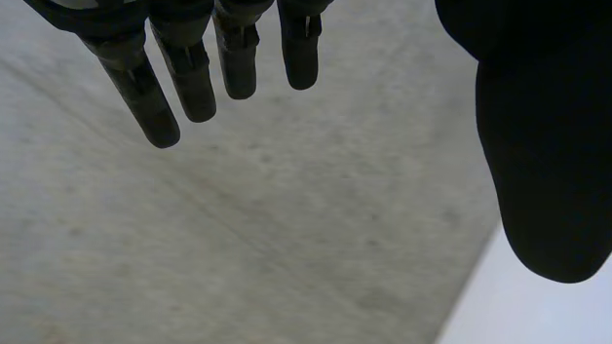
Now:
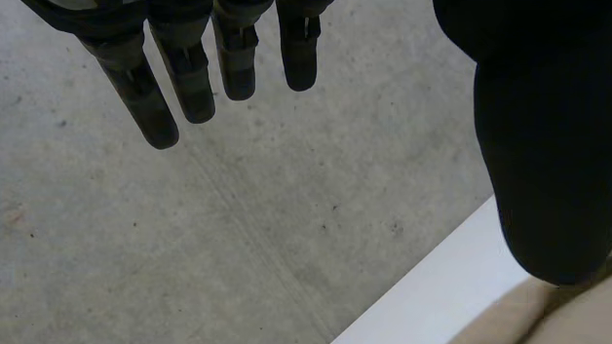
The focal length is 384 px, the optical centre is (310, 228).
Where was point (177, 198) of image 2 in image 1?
[209, 265]
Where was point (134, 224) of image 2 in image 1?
[175, 308]
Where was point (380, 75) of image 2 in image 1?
[374, 63]
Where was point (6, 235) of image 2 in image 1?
out of view
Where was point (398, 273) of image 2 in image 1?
[469, 264]
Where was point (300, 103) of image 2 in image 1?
[302, 124]
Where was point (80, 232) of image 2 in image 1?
[124, 335]
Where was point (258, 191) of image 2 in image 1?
[290, 229]
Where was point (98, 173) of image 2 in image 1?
[124, 268]
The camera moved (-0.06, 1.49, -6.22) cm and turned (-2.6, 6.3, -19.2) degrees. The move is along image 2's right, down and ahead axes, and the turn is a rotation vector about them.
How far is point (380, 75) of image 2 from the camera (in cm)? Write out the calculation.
Match in image 1: (374, 63)
Lens distortion: small
With the camera's turn undone = (374, 63) rotated by (2.6, -6.3, 19.2) degrees = (386, 69)
Disparity in x = 386 - 380 = 6 px, too small to triangulate
Depth by eye ≈ 72.1 cm
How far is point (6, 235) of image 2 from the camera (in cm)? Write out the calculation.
Match in image 1: out of view, so can't triangulate
Depth by eye ≈ 48.5 cm
